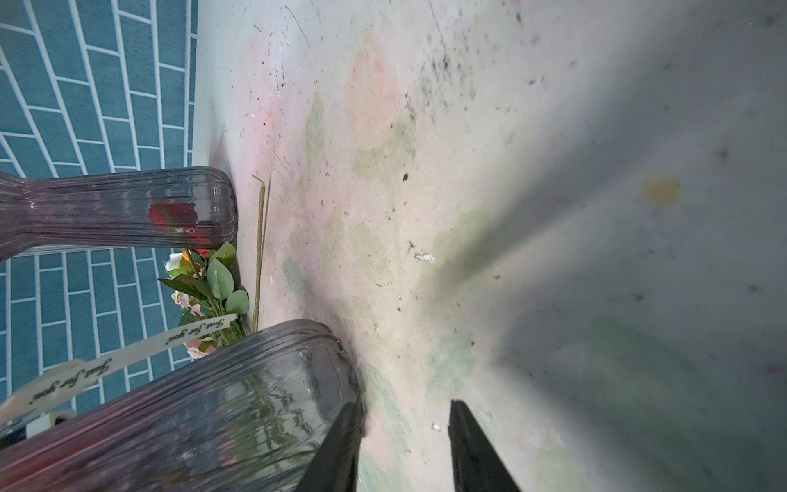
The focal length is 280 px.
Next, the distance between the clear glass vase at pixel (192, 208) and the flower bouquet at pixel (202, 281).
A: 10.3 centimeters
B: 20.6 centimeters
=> A
